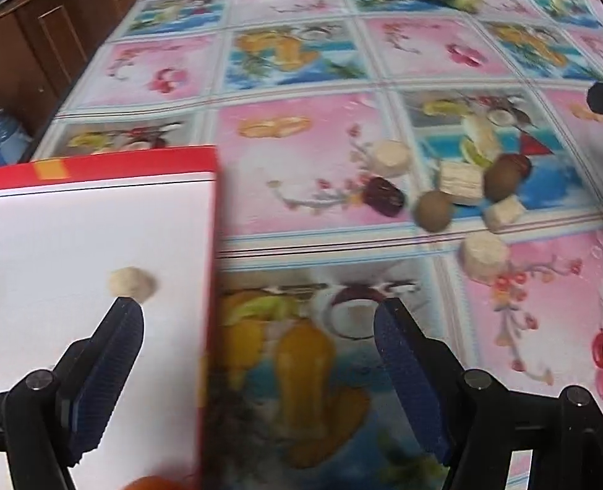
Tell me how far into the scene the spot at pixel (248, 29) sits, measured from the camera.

~36.8cm.

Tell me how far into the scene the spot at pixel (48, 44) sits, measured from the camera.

~102.4cm.

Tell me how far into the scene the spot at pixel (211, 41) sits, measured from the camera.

~35.8cm.

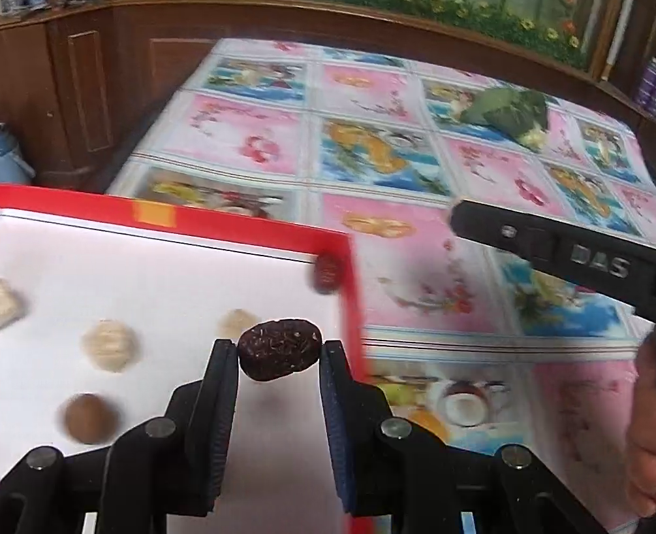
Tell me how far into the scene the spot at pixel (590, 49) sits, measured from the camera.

~113.6cm.

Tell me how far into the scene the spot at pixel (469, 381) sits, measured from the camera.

~22.6cm.

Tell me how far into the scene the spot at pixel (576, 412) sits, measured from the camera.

~21.7cm.

